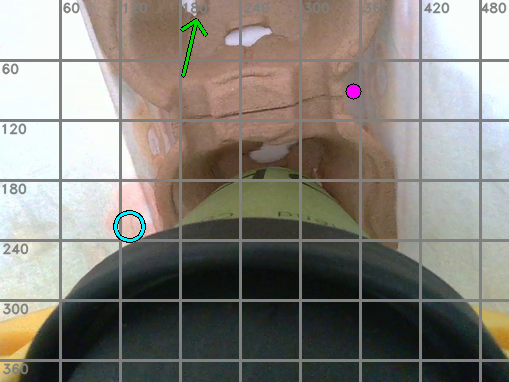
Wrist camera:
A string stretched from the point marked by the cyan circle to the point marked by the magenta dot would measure 15.7 centimetres.
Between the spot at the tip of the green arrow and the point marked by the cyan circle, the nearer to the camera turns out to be the spot at the tip of the green arrow.
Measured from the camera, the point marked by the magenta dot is 16.6 centimetres away.
